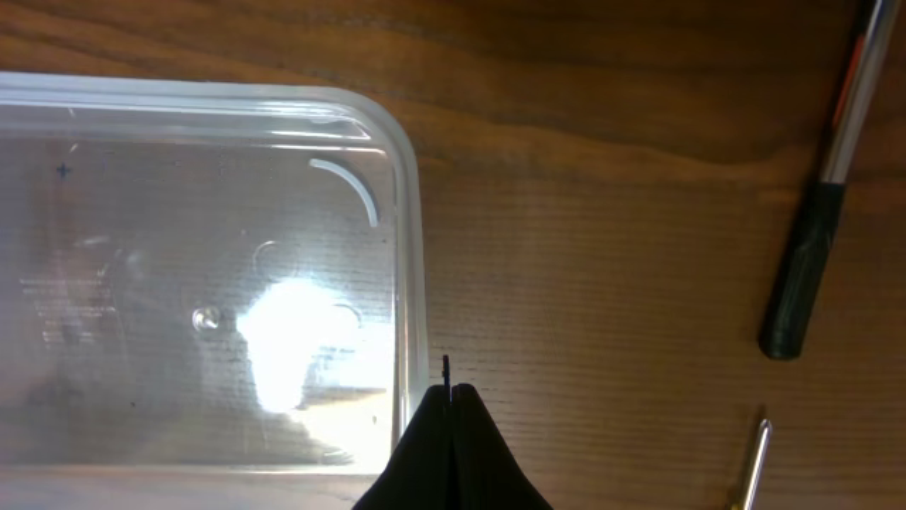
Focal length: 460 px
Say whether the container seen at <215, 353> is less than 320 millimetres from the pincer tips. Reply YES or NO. YES
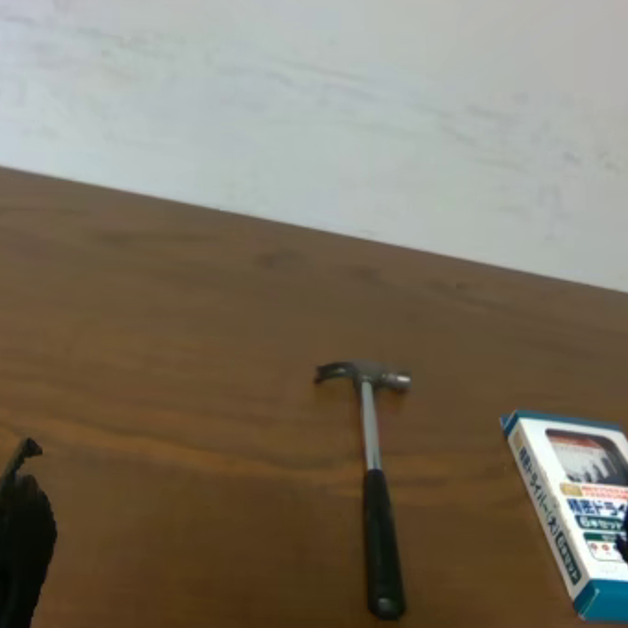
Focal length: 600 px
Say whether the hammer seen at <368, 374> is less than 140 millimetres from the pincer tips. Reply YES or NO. NO
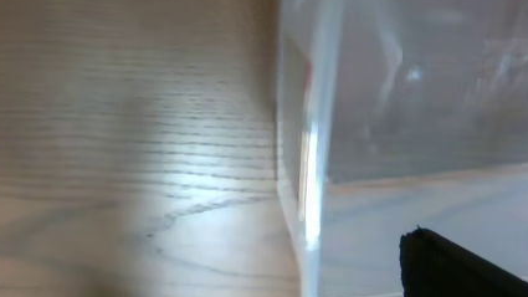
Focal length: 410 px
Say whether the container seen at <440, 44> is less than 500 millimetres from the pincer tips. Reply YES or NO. YES
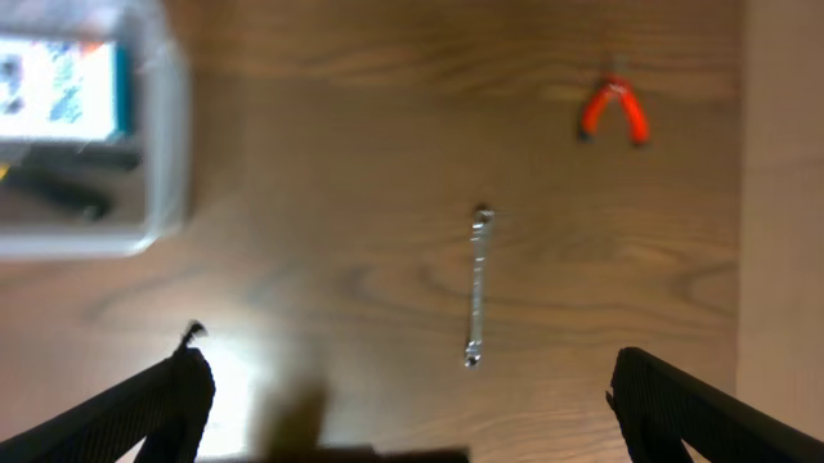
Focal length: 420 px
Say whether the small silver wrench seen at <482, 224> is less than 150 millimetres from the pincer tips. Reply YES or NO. NO
